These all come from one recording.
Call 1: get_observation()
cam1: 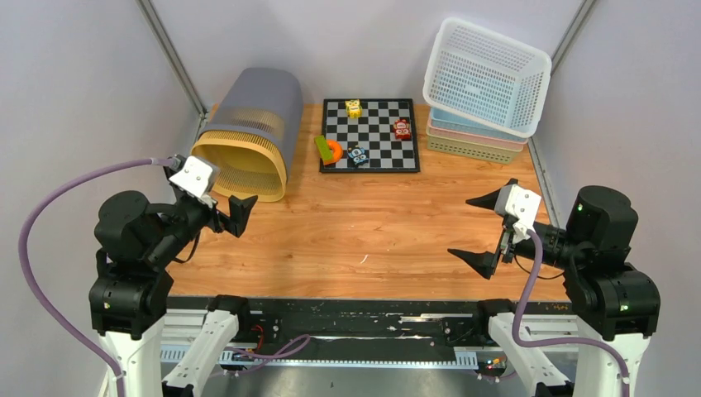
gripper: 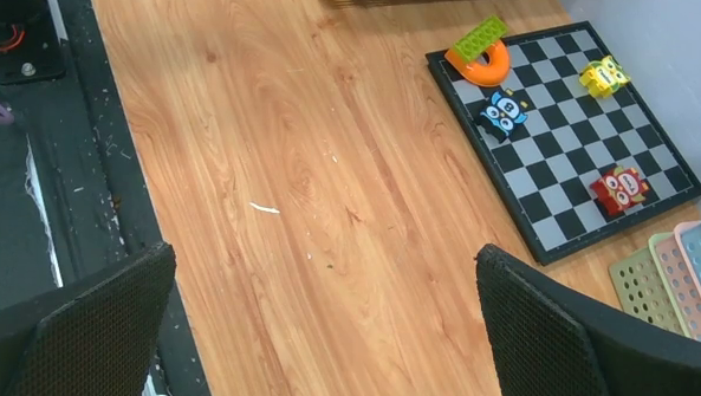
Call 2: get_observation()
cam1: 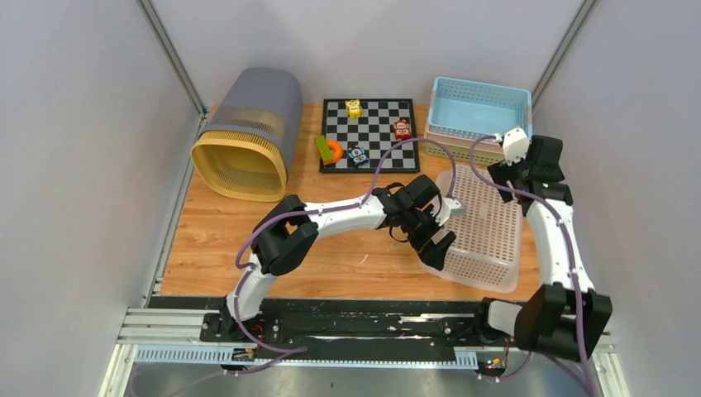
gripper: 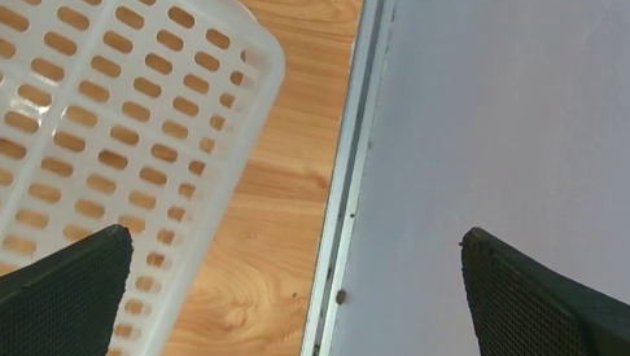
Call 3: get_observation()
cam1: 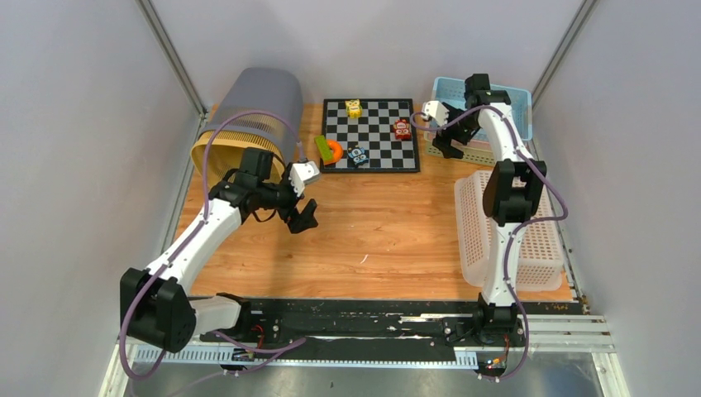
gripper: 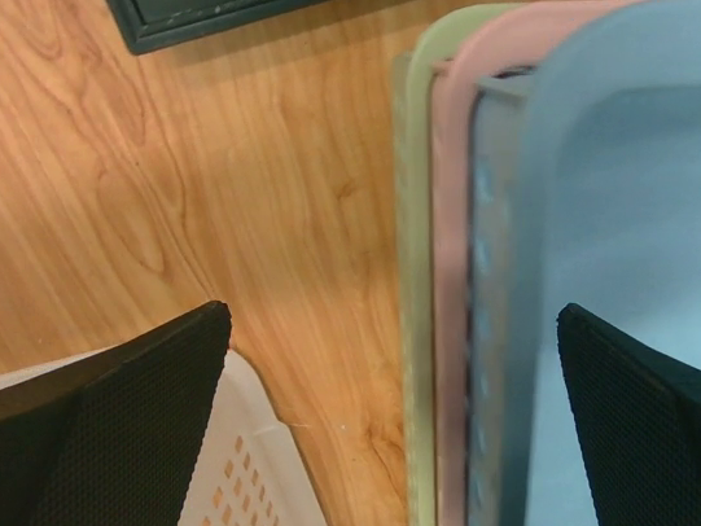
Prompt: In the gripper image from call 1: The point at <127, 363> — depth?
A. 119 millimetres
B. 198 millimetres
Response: A.

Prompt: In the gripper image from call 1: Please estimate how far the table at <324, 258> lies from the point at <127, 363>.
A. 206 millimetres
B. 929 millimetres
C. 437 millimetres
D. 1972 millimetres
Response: C.

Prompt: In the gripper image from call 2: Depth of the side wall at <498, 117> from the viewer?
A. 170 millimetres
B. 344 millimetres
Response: B.

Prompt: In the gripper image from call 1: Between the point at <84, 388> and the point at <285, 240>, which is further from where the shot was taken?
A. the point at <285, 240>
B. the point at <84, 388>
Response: A.

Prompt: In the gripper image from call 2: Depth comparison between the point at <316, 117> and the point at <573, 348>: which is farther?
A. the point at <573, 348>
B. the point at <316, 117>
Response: B.

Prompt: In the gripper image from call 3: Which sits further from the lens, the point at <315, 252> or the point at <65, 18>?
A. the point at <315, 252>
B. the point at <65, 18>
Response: A.

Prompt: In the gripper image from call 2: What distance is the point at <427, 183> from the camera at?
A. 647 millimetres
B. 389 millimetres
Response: B.

